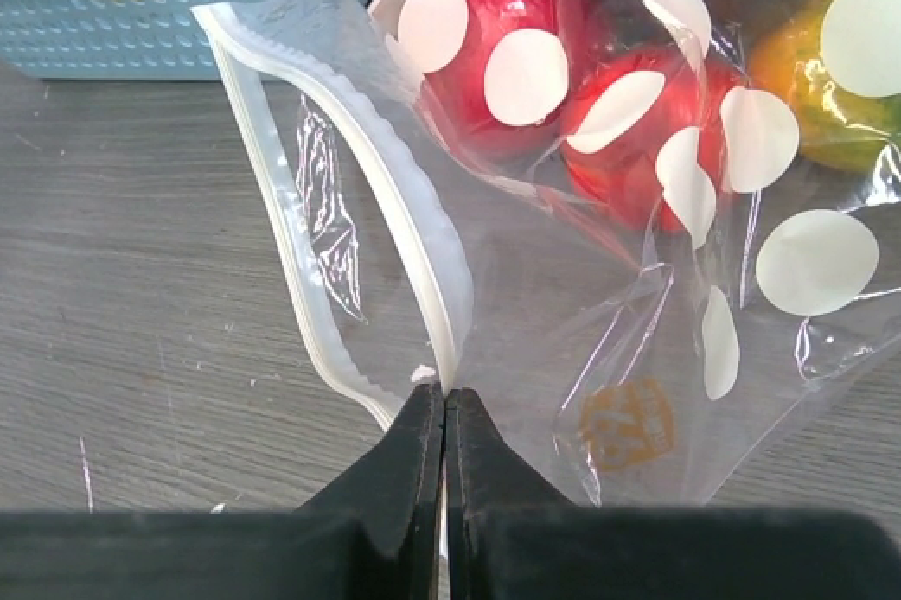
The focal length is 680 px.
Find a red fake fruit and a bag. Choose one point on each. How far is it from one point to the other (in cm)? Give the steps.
Red fake fruit: pixel (611, 161), depth: about 19.2 cm
Bag: pixel (649, 165), depth: about 18.7 cm
Gap across the image: about 1.0 cm
Depth gap = 19.2 - 18.7 = 0.5 cm
Distance = sqrt(gap across the image^2 + depth gap^2) = sqrt(1.0^2 + 0.5^2) = 1.1 cm
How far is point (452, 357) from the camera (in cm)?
13.4
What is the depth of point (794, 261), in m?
0.187
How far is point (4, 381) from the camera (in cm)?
36.6
